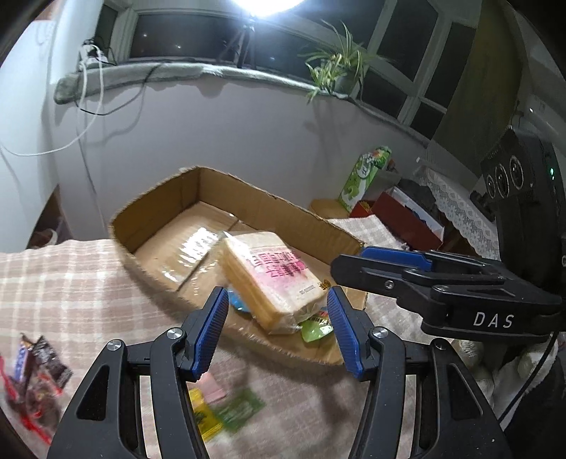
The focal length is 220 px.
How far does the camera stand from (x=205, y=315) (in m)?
0.085

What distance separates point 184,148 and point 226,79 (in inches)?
8.77

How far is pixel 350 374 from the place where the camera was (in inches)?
7.52

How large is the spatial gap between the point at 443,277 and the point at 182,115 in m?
0.610

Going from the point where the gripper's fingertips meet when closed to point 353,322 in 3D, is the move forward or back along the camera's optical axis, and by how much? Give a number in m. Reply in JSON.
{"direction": "back", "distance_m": 0.048}

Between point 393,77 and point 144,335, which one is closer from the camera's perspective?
point 144,335

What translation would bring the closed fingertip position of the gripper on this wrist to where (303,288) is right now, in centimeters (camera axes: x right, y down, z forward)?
(2.3, 1.5, 6.5)

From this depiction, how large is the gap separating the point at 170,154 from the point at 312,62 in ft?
1.762

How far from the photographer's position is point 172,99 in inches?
16.73

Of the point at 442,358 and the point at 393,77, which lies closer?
the point at 442,358

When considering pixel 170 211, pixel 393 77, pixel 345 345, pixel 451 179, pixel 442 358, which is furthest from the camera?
pixel 393 77

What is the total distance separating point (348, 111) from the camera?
63.8 cm

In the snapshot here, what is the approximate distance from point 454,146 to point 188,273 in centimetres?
137.8

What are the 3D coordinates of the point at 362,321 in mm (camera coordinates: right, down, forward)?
(35, 37, 82)

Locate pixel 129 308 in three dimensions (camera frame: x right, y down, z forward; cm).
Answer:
(-15.3, 7.5, 17.5)

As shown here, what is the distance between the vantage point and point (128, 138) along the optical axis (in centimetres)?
44.1

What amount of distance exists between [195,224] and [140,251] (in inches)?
3.35

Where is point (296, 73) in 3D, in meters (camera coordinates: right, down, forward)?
(0.055, -0.506, 0.545)

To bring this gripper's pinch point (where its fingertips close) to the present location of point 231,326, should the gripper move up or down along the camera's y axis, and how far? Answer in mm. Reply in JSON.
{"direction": "down", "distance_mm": 30}

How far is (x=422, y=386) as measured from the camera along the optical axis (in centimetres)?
5.2

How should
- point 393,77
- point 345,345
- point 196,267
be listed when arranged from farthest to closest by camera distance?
point 393,77 > point 196,267 > point 345,345

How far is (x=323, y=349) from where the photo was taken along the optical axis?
0.198 meters

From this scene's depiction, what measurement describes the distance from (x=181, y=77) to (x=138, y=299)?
507 millimetres

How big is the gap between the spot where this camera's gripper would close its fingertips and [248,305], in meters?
0.077

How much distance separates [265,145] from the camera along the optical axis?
0.637 meters

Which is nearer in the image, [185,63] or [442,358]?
[442,358]

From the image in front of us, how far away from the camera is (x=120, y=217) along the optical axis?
0.179m
